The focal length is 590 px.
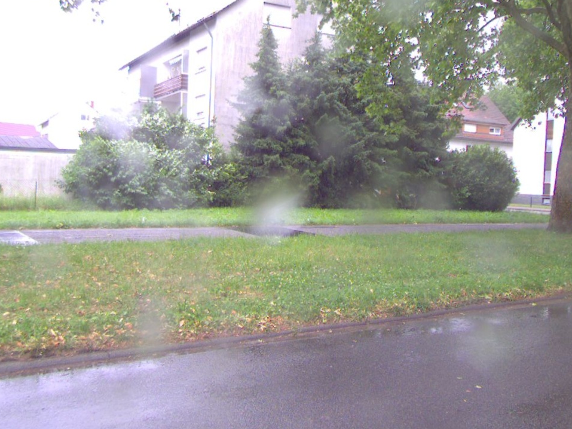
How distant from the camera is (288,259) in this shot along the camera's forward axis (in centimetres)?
937

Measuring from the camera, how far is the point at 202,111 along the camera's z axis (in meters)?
34.7

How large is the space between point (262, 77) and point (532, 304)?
23.4 m

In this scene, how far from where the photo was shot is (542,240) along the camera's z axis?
1365cm

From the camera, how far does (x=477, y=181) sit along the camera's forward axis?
3541 cm

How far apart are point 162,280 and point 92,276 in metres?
0.90

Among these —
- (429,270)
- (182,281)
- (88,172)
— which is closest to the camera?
(182,281)

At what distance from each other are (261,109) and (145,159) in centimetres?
830

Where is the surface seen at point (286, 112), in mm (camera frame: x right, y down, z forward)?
(1, -5088, 30238)

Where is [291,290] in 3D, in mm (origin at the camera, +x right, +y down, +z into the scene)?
(58, 874, 7093)

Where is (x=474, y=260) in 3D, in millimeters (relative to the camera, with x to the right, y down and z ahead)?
(3219, 745, 10413)

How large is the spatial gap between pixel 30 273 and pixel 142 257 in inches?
81.5

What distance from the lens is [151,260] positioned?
8.59 m

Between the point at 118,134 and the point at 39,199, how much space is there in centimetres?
530

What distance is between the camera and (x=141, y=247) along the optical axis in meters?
9.79

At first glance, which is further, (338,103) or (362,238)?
(338,103)

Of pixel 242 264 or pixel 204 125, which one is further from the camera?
pixel 204 125

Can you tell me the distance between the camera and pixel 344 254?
10.3m

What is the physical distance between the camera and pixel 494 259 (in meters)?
10.5

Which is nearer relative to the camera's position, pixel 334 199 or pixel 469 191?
pixel 334 199

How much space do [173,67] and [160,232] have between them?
3328 centimetres

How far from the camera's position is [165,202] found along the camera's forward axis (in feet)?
81.9

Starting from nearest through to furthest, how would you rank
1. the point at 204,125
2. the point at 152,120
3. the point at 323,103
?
the point at 152,120
the point at 204,125
the point at 323,103
